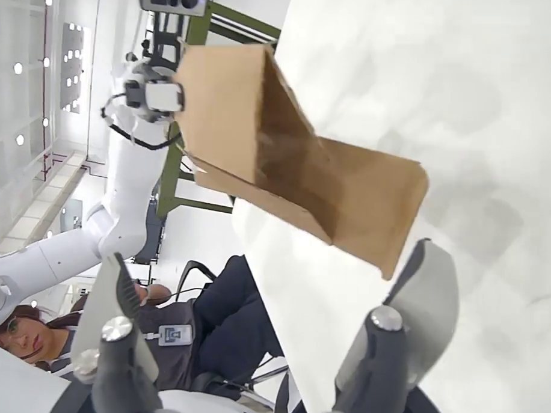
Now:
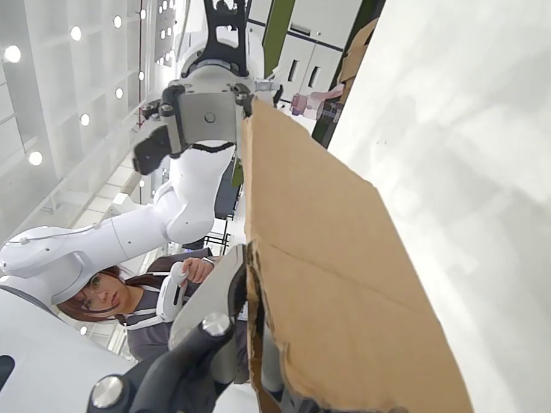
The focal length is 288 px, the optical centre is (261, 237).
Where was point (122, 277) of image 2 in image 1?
[43, 319]
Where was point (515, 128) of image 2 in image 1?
[365, 127]
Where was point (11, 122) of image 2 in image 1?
out of view
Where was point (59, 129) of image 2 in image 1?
out of view
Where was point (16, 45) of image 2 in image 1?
out of view
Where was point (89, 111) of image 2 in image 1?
out of view
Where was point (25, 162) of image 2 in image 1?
out of view
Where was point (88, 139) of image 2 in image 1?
out of view
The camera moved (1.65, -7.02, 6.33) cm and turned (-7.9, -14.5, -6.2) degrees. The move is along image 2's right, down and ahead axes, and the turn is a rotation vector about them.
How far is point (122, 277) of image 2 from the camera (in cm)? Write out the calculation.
In image 1: (43, 319)
Lens distortion: too large to triangulate
Depth ≈ 99.7 cm
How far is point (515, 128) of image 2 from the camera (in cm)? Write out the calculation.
In image 1: (365, 127)
Lens distortion: too large to triangulate
Depth ≈ 21.3 cm
